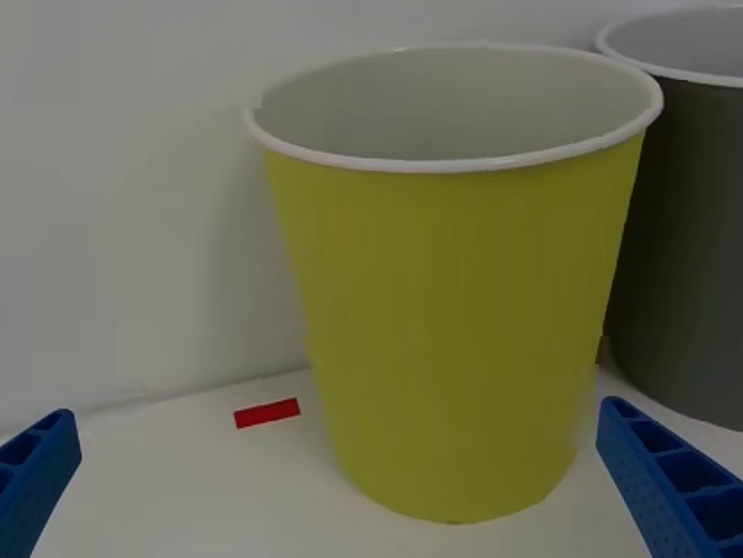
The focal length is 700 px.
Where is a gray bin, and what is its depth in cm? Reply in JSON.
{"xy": [692, 302], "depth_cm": 41.5}
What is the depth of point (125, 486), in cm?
44.6
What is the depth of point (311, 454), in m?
0.456
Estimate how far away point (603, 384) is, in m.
0.489
